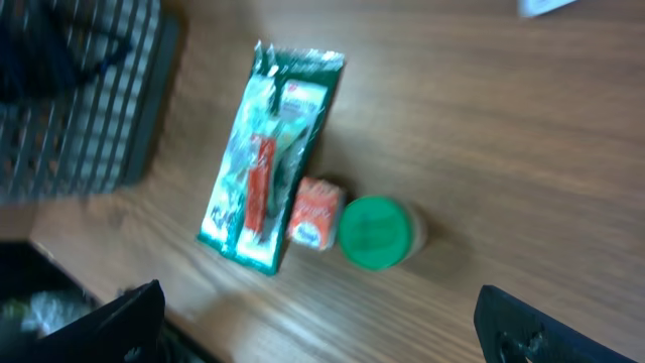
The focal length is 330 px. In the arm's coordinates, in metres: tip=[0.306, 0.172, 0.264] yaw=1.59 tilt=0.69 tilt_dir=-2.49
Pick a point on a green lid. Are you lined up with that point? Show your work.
Green lid: at (375, 230)
Where the gripper would land, going straight down: (437, 240)
Error right in the image ≈ -0.042 m
Error up in the image ≈ 0.013 m
Image right, in the arm's axes = (cos(yaw), sin(yaw)) = (cos(1.59), sin(1.59)) = (-0.019, 1.000)
Image up, in the arm's axes = (-sin(yaw), cos(yaw)) = (-1.000, -0.019)
Move = error right × image right + error up × image up = -0.042 × (-0.019, 1.000) + 0.013 × (-1.000, -0.019) = (-0.012, -0.042) m
Goal = tip + move = (0.306, 0.172) + (-0.012, -0.042) = (0.294, 0.130) m
Length of the move = √((-0.012)² + (-0.042)²) = 0.044 m
Lined up (within 0.02 m)? 0.044 ≥ 0.02, so no
